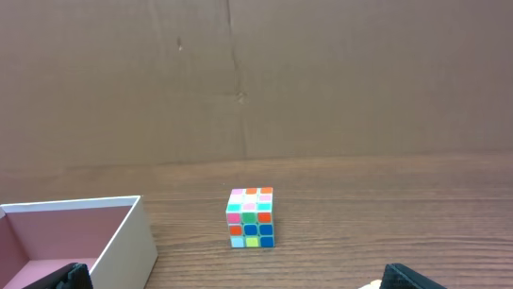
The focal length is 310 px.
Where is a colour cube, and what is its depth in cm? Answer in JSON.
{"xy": [249, 216], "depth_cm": 36.9}
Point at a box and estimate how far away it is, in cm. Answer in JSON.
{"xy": [29, 237], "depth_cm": 39.9}
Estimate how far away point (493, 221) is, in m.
0.376
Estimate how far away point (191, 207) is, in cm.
49.6
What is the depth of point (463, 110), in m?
0.520
